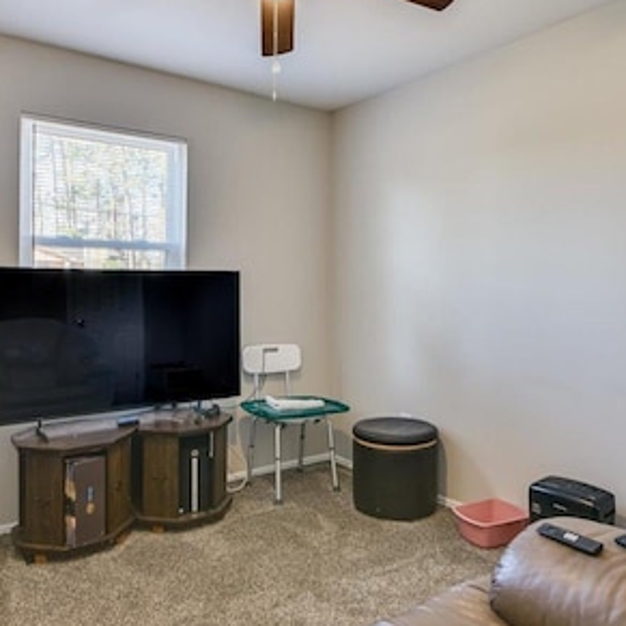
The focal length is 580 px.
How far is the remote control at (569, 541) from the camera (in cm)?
139.9
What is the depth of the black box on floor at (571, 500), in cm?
263.6
